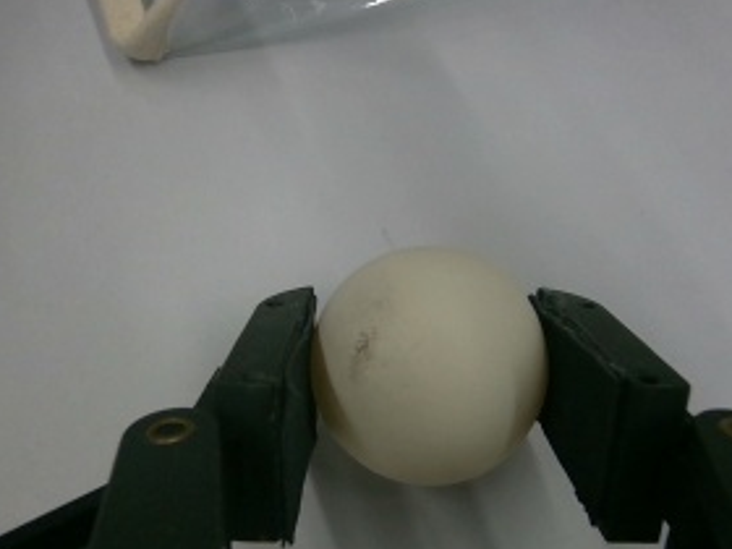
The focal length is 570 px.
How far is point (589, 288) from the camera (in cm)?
12.3
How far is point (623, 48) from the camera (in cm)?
15.1
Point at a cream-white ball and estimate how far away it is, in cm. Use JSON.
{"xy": [427, 367], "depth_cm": 6.7}
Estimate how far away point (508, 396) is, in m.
0.07
